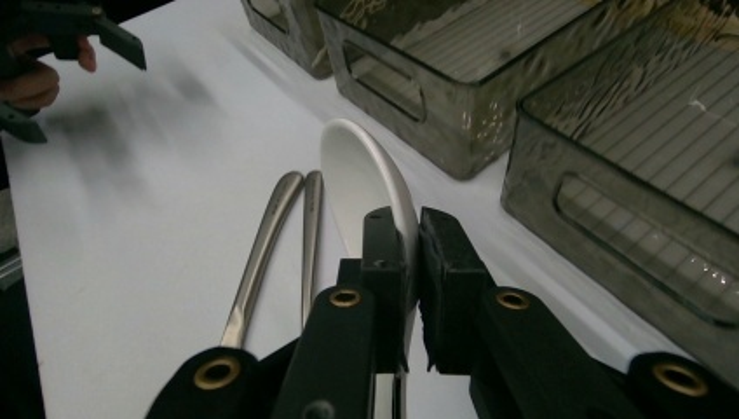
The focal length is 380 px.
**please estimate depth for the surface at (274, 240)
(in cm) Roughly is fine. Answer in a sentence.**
The camera is separated from the surface at (274, 240) by 24 centimeters.

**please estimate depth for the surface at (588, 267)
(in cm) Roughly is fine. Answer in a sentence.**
The camera is separated from the surface at (588, 267) by 19 centimeters.

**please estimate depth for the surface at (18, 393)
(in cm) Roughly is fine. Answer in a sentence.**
The camera is separated from the surface at (18, 393) by 27 centimeters.

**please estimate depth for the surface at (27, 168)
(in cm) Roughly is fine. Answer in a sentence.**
The camera is separated from the surface at (27, 168) by 34 centimeters.

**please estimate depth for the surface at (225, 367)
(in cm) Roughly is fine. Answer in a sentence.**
The camera is separated from the surface at (225, 367) by 6 centimeters.

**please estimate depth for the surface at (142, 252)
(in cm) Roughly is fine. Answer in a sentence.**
The camera is separated from the surface at (142, 252) by 26 centimeters.

